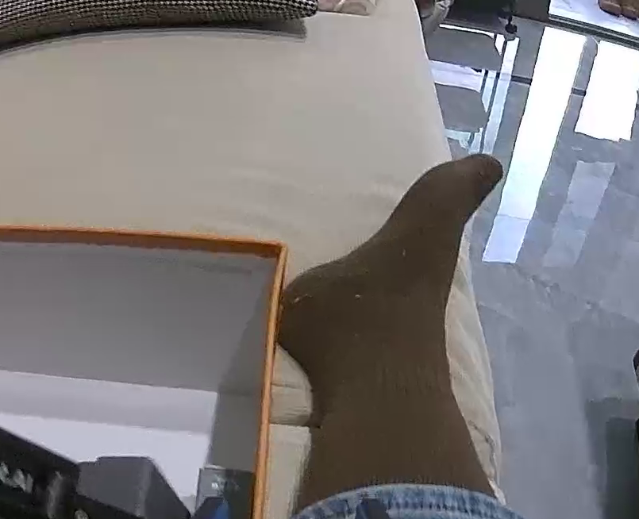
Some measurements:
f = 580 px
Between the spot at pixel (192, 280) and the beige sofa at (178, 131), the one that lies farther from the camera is the beige sofa at (178, 131).
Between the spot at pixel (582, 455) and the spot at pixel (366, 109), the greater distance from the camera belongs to the spot at pixel (582, 455).
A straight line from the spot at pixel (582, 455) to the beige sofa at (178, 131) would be 0.643 m long.
